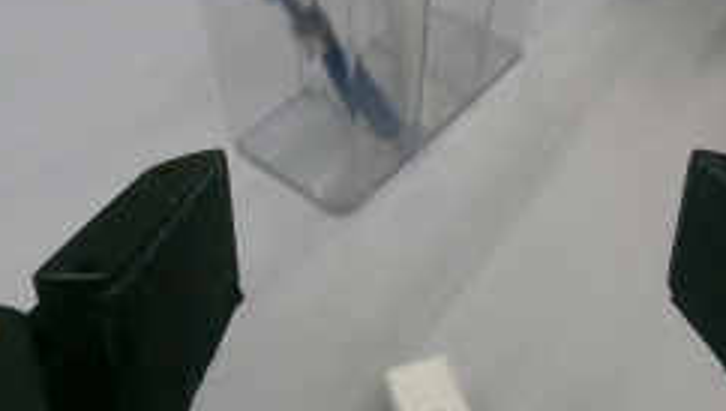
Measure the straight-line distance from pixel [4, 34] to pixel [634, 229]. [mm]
roughly 289 millimeters
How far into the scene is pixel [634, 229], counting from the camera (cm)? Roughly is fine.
roughly 23 centimeters
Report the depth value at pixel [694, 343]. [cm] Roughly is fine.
roughly 20 centimeters
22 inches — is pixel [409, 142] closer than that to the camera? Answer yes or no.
yes
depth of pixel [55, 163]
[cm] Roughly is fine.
roughly 26 centimeters
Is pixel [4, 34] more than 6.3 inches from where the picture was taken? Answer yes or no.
yes
